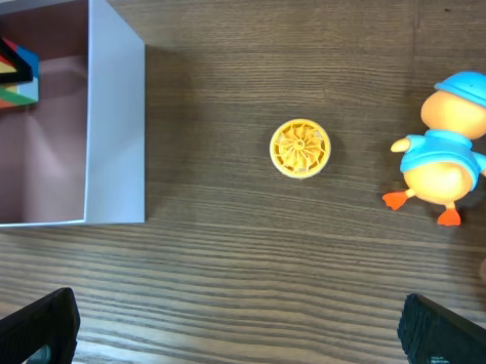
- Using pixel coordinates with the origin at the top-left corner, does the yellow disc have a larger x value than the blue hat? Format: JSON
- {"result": "no"}
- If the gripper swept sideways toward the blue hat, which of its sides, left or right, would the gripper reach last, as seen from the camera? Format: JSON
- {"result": "right"}
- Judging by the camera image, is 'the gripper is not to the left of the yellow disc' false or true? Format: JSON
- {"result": "false"}
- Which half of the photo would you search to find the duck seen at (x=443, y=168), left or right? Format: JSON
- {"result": "right"}
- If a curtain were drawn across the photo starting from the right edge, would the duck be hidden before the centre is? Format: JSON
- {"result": "yes"}
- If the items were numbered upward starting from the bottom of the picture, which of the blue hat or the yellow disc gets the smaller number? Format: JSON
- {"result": "the yellow disc"}
